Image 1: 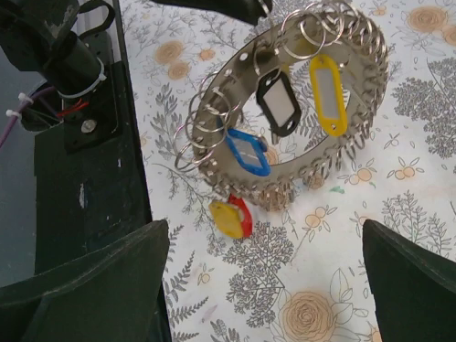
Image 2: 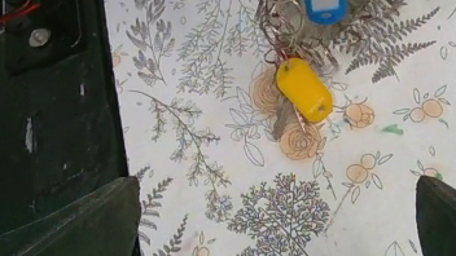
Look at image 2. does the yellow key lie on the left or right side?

right

